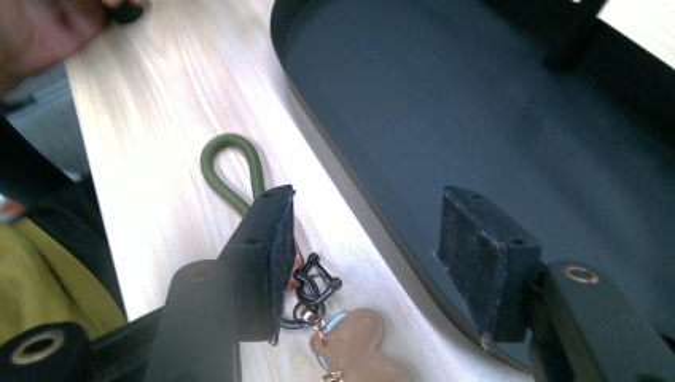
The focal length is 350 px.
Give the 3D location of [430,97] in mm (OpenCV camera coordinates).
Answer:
(57, -56, 209)

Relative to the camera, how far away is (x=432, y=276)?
16.7cm

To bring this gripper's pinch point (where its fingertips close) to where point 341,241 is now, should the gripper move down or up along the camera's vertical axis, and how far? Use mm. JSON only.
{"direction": "down", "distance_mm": 20}

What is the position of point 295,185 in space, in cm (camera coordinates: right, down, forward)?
(-2.4, -0.3, 19.7)

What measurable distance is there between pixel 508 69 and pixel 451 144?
6.4 cm

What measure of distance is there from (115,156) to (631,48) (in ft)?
0.974

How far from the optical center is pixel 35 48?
0.780ft

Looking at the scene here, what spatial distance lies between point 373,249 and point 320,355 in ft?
0.184

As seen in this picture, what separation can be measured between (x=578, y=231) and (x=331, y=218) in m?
0.122

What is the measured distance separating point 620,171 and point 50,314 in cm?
35.1

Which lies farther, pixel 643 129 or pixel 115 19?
pixel 115 19

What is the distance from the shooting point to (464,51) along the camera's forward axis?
8.67 inches

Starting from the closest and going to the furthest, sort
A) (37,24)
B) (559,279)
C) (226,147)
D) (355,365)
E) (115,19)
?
(559,279), (355,365), (226,147), (37,24), (115,19)

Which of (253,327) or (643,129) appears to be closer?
(253,327)

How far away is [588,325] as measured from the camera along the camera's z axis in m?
0.054

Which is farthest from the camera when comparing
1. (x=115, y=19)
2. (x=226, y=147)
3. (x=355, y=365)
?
(x=115, y=19)

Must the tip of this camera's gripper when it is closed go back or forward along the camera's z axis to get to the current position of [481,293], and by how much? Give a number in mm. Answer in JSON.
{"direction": "back", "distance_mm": 32}

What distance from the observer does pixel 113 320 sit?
24.9 centimetres

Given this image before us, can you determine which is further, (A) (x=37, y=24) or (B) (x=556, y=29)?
(A) (x=37, y=24)

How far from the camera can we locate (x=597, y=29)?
0.179 metres

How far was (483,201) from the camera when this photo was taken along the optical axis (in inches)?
3.59

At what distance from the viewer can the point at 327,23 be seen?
24.2 centimetres

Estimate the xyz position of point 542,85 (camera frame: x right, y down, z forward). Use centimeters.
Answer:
(12.1, -6.2, 20.3)

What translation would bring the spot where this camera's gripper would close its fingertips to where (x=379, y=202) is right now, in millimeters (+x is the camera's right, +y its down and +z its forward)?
(14, 0, 74)

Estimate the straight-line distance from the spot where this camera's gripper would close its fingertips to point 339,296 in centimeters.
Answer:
7.3

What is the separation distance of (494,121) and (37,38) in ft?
1.002

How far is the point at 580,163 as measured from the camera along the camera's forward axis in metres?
0.181
